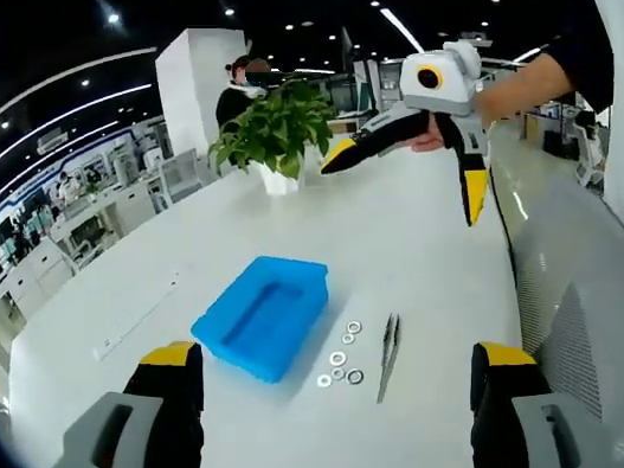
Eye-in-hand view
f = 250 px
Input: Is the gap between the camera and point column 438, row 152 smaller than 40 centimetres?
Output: no
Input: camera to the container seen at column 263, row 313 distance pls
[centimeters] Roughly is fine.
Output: 34
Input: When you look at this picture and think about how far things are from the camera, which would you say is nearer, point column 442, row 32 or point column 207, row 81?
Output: point column 207, row 81
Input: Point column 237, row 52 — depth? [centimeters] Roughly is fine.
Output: 282
